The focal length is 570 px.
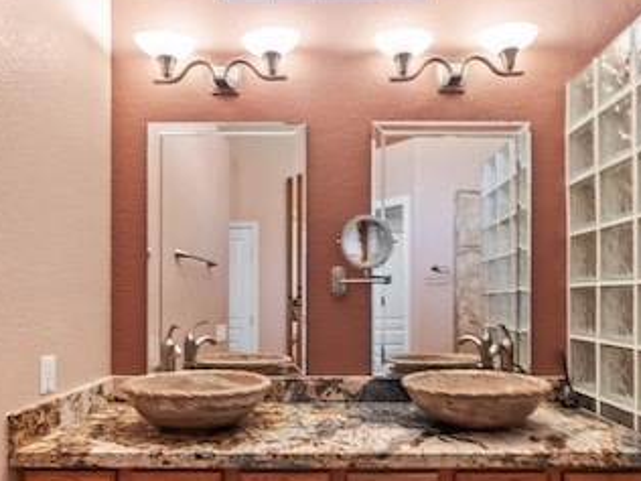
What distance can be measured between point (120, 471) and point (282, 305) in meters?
0.95

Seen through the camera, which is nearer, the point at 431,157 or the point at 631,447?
the point at 631,447

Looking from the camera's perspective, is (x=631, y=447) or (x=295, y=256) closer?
(x=631, y=447)

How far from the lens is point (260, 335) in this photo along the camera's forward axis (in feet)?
7.64

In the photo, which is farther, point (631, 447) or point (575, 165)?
point (575, 165)

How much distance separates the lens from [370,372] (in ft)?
7.52

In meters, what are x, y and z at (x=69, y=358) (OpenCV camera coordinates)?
(-0.87, 0.42, 1.97)

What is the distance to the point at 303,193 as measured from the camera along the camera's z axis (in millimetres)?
2386

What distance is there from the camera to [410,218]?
2.33 metres

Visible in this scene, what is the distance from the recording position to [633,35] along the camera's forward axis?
186 centimetres

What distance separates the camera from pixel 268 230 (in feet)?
7.79

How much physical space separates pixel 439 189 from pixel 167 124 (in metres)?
1.14

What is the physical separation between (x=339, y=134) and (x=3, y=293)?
1.38 meters

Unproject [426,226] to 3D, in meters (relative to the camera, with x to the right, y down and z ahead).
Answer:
(0.44, -0.05, 2.31)

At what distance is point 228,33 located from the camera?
2.46 m

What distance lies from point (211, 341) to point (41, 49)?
1170mm

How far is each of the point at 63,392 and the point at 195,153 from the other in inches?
42.1

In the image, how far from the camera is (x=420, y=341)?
7.47ft

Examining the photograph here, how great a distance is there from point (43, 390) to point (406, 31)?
1830 mm

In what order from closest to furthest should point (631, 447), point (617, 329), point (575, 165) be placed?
point (631, 447), point (617, 329), point (575, 165)

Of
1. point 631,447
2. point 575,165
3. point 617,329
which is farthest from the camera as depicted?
point 575,165

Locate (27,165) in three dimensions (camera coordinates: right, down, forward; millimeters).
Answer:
(-862, -211, 1751)

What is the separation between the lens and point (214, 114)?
2434 mm
